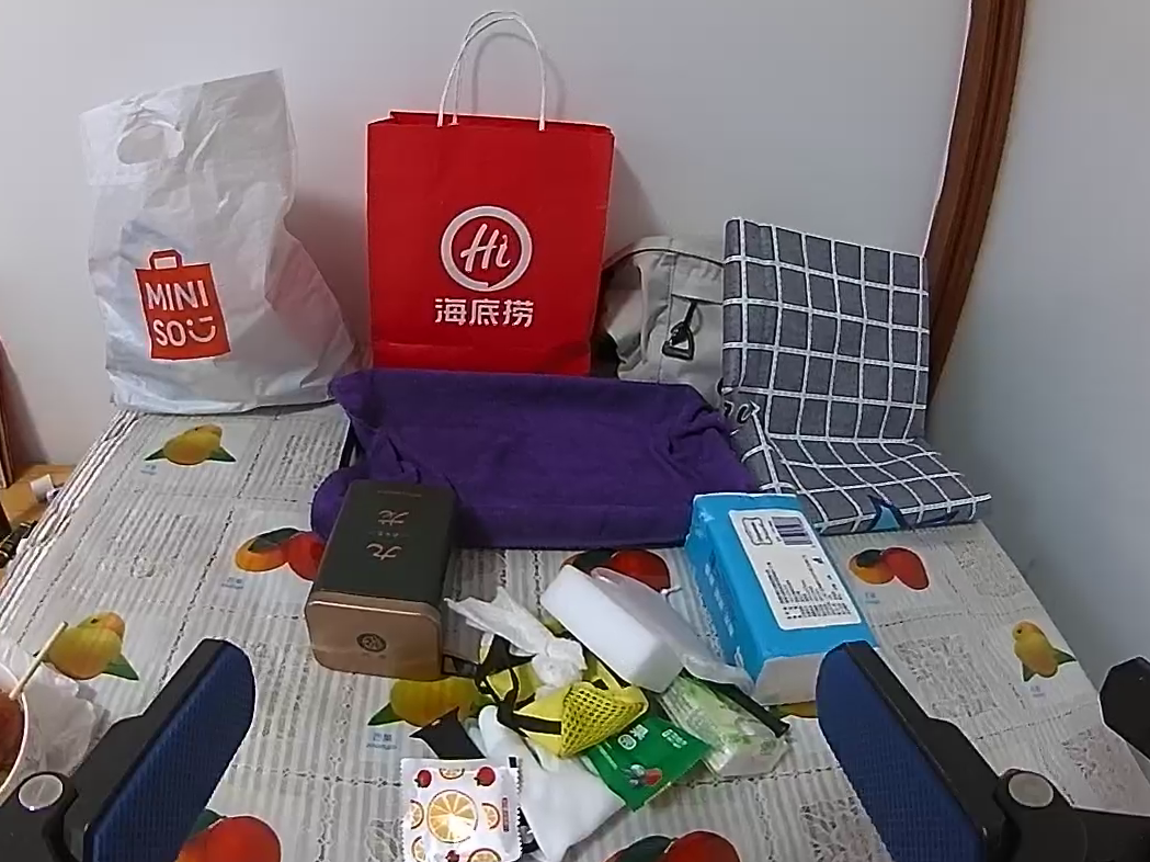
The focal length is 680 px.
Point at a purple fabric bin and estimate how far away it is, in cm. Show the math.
Pixel: (550, 461)
Opposite edges: (362, 455), (746, 470)
Apparent span = √((746 - 362)² + (470 - 455)²) = 384 px
Real span ≈ 33.4 cm
Distance from the camera = focal length × real span / apparent span = 680 × 33.4 / 384 = 59.1 cm
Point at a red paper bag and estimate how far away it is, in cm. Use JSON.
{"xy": [484, 214], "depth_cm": 59.6}
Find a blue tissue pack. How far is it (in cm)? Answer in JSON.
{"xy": [782, 610], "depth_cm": 39.8}
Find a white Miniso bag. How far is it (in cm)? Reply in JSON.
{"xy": [216, 307], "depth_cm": 52.6}
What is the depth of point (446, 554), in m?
0.415
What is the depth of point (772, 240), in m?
0.620
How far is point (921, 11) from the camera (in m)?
0.603
